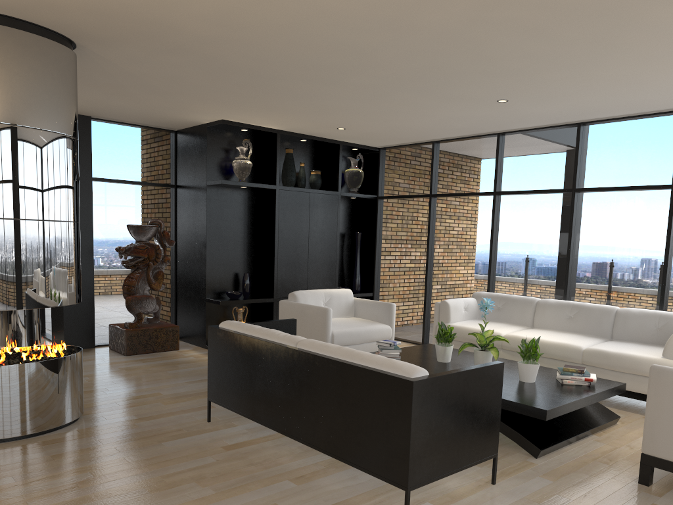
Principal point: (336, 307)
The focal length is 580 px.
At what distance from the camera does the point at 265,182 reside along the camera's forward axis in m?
7.42

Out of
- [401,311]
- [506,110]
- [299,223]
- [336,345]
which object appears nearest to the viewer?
[336,345]

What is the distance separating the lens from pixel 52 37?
3.87 meters

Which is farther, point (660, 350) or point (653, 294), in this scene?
point (653, 294)

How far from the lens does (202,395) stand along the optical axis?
517 cm

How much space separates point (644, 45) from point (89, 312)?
6.18 meters

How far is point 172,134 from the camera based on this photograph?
24.7ft

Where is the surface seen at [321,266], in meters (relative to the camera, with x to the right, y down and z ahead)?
(-0.21, -0.56, 7.88)

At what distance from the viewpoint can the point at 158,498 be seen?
3.15 meters

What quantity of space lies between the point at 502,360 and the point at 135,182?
4.89 m

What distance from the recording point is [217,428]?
432 cm

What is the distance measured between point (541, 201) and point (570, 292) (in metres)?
1.09

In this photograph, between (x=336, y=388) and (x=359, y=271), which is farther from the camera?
(x=359, y=271)

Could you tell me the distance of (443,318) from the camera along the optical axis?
6544mm

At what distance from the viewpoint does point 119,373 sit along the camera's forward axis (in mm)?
5852

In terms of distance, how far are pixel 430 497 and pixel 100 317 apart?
5305 mm

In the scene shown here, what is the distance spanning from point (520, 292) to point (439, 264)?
1253 mm

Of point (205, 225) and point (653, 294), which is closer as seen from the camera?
point (653, 294)

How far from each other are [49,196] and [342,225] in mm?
5043

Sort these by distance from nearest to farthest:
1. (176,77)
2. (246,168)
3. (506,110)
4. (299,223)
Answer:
(176,77) → (506,110) → (246,168) → (299,223)

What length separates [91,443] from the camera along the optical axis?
3.92m

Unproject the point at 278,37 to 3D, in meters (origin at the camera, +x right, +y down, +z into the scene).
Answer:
(-0.38, -1.79, 3.82)

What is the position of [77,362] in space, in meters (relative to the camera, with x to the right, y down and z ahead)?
(-1.92, 0.40, 4.29)
